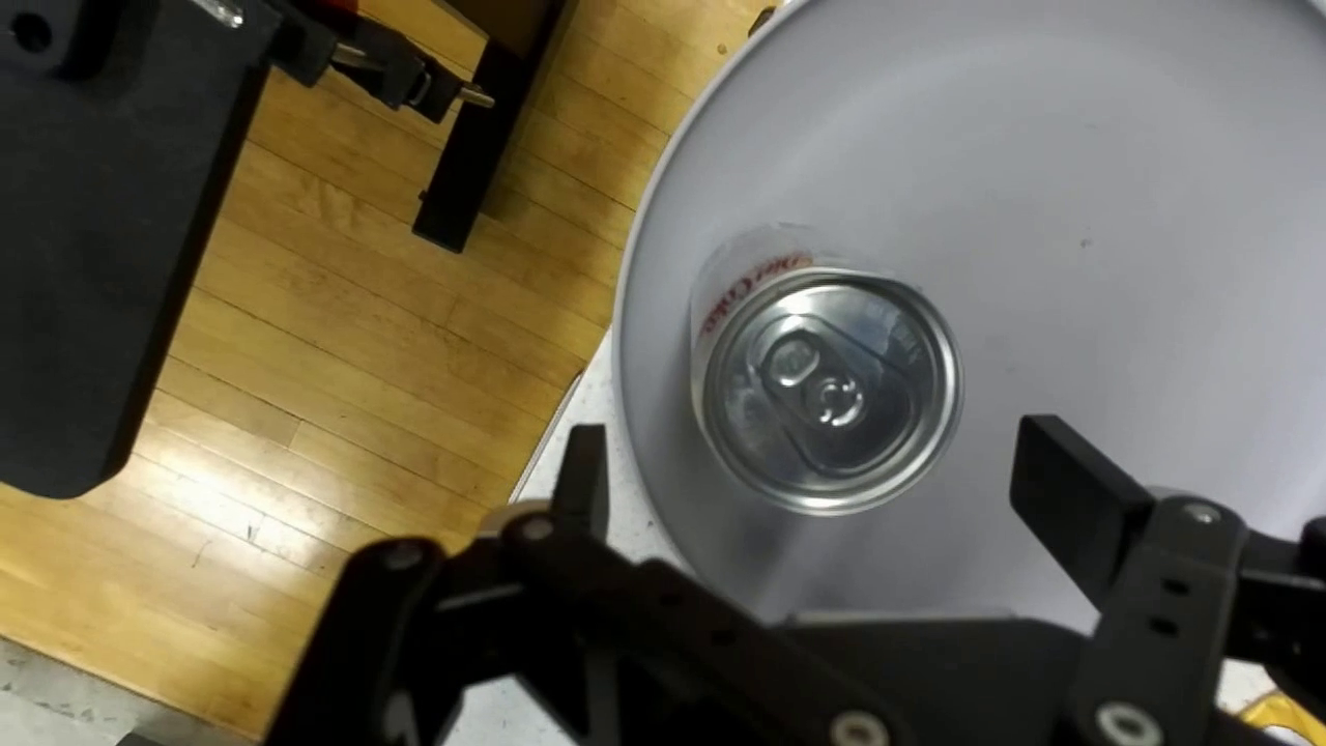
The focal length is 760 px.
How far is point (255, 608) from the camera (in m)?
1.26
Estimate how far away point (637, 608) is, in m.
0.09
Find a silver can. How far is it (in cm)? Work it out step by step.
Pixel: (826, 371)
Endpoints: (751, 486), (874, 271)
Size in the image = sqrt((874 - 751)^2 + (486 - 271)^2) = 248 px
Real size: about 5.1 cm
Depth = focal length * real size / size in the image = 760 * 5.1 / 248 = 15.6 cm
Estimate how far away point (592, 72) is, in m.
1.04
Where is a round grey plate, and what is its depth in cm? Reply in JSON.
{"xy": [1051, 148], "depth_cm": 24.4}
